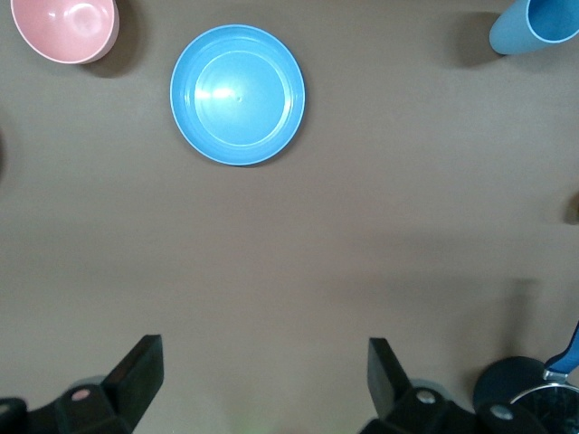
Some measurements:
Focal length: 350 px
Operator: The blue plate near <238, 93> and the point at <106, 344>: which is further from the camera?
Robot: point at <106, 344>
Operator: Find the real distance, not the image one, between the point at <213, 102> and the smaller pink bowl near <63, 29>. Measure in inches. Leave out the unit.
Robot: 9.4
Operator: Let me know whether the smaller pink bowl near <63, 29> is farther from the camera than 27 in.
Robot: No.
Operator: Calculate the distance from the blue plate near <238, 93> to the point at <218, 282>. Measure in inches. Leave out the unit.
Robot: 12.2
